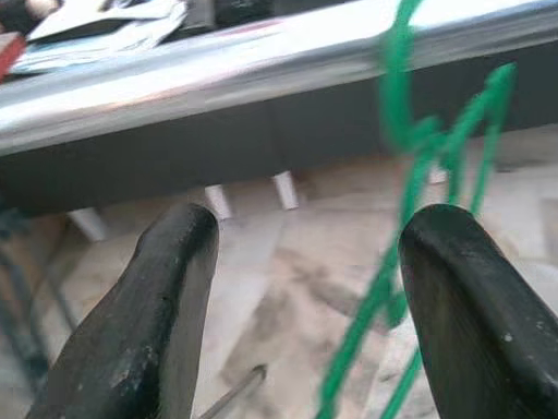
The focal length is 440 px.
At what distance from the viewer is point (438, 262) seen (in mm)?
81

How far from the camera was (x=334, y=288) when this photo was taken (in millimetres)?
972

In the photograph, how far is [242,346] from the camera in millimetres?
923

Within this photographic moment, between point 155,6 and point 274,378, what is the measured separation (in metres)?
0.75

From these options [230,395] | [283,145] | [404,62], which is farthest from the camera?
[283,145]

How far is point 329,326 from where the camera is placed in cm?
91.1

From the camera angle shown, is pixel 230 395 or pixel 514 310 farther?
pixel 230 395

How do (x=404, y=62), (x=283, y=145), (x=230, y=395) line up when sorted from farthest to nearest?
(x=283, y=145) → (x=230, y=395) → (x=404, y=62)

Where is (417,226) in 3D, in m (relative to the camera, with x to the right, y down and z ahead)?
(0.030, 0.004, 0.093)

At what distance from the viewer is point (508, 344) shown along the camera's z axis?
0.199 feet

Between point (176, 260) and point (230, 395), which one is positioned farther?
point (230, 395)

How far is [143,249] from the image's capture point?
0.264 ft

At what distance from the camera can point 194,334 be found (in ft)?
0.27

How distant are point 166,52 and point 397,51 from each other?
0.193 ft

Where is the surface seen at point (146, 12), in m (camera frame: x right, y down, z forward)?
(-0.246, -0.366, 0.812)

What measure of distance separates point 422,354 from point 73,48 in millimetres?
874

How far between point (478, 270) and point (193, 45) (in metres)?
0.09

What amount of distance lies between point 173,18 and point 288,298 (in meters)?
0.62

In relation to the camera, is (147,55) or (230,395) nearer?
(147,55)

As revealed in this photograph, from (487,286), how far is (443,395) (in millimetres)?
24

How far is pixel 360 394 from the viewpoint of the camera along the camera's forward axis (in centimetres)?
80.3

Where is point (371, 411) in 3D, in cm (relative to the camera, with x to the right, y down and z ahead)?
(16.5, 36.3, 77.8)

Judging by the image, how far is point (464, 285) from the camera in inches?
2.83
